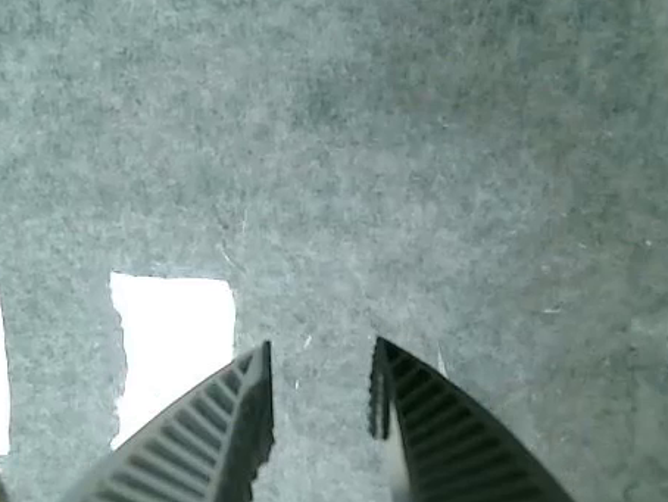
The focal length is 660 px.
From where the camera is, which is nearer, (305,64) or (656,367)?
(305,64)

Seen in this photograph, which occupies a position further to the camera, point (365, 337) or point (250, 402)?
point (365, 337)

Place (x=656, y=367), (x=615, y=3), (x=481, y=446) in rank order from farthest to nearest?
1. (x=656, y=367)
2. (x=615, y=3)
3. (x=481, y=446)

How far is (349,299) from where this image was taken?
20.0 cm

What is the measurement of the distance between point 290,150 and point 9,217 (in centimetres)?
8.4

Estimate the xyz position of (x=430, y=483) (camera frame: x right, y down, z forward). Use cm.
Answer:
(1.3, 3.2, 9.1)

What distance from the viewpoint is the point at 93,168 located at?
0.621 feet

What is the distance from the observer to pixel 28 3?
178 mm

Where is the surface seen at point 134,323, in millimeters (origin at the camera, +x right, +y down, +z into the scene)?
(-61, 22, 201)

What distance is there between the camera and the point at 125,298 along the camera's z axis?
0.199 metres

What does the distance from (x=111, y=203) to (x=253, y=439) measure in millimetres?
105

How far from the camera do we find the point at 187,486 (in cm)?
9.0

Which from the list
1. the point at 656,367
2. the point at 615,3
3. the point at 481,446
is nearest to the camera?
the point at 481,446

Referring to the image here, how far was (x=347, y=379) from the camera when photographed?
20.6 cm

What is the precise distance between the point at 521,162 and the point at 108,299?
128 mm

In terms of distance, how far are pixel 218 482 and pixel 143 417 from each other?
0.128 metres

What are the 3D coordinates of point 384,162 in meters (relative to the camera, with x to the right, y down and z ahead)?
(0.014, -0.025, 0.190)

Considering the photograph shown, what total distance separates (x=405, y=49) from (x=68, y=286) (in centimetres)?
12.0

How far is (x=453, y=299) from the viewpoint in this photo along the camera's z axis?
0.200 meters

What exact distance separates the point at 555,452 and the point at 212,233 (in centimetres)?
12.9

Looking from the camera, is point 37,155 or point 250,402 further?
point 37,155

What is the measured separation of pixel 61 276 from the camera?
0.197 metres

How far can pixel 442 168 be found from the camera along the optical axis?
0.626ft
